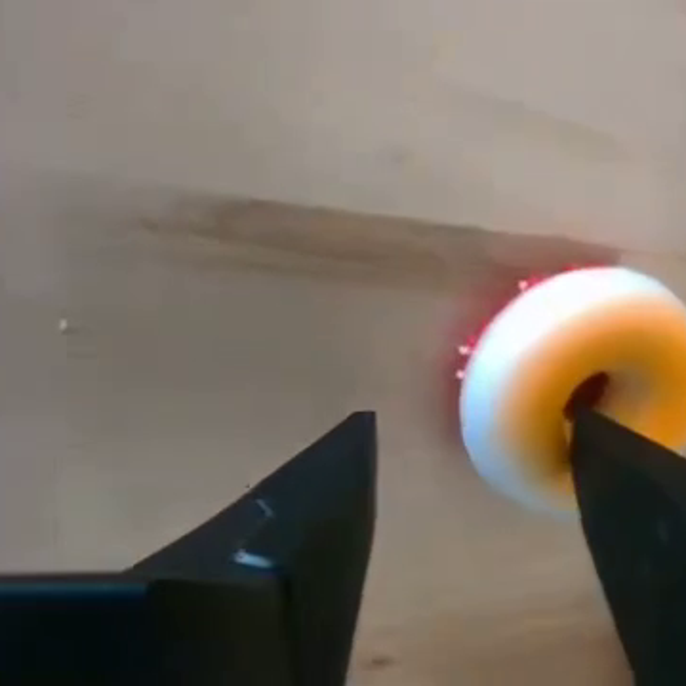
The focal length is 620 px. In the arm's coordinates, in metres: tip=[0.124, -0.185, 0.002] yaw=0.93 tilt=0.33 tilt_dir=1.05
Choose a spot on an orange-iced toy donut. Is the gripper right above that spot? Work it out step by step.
Orange-iced toy donut: at (595, 334)
Where the gripper would land: (481, 435)
Gap right in the picture ≈ 0.020 m
Gap up in the picture ≈ 0.019 m
Picture right, in the arm's axes = (cos(yaw), sin(yaw)) = (cos(0.93), sin(0.93)) = (0.598, 0.802)
Picture up, in the arm's axes = (-sin(yaw), cos(yaw)) = (-0.802, 0.598)
Move = gap right · picture right + gap up · picture up = 0.020 · (0.598, 0.802) + 0.019 · (-0.802, 0.598) = (-0.003, 0.027) m
New position = tip + move = (0.124, -0.185) + (-0.003, 0.027) = (0.121, -0.158) m
Length of the move = √((-0.003)² + 0.027²) = 0.027 m
Lined up (within 0.02 m)? 0.027 ≥ 0.02, so no
